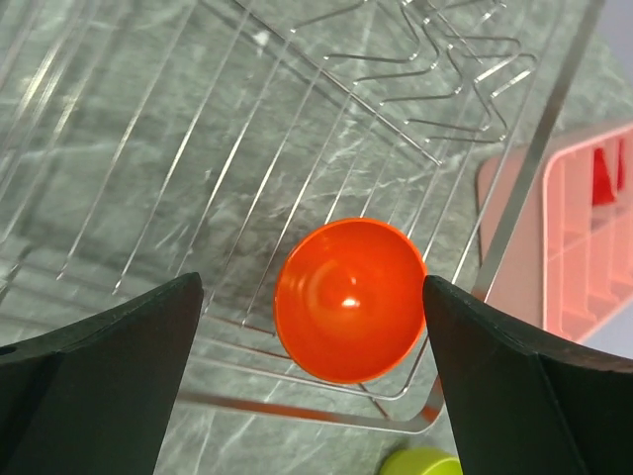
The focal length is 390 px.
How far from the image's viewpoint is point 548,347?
0.08m

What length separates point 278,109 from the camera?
29.6cm

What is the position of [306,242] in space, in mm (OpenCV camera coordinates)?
(-12, 5, 252)

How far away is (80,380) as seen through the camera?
0.253ft

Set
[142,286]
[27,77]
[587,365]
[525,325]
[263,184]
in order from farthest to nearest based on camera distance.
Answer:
[263,184]
[142,286]
[27,77]
[525,325]
[587,365]

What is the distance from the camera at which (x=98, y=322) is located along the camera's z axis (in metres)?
0.10

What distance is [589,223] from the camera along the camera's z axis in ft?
1.48

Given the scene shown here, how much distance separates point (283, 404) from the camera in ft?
1.14

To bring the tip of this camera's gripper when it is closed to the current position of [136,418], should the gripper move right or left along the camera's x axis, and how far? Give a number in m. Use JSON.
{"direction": "left", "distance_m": 0.043}

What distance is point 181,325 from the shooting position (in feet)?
0.42

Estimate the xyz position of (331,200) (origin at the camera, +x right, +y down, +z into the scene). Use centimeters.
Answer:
(0.7, -3.0, 33.7)

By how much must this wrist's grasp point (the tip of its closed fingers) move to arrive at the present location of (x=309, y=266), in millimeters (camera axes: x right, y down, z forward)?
(-6, 4, 132)

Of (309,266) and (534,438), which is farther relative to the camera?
(309,266)

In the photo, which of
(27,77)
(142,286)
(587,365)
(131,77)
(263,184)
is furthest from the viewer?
(263,184)

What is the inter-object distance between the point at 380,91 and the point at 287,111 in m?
0.09

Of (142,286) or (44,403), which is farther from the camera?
(142,286)

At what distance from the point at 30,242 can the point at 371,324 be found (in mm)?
227

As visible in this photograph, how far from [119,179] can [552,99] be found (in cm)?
49.8

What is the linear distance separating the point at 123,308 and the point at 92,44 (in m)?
0.20

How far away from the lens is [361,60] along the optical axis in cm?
32.8

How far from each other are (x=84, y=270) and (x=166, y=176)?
7.9 cm

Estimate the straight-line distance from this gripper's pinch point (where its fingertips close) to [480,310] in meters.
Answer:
0.07

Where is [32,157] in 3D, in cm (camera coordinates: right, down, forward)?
(-16.9, -4.5, 22.3)

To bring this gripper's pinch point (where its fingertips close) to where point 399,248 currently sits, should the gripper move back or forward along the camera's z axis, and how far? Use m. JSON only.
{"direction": "forward", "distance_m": 0.129}

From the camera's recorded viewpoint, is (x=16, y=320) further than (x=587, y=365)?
Yes

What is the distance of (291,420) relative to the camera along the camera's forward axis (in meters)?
0.35

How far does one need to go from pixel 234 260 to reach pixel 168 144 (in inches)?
3.78
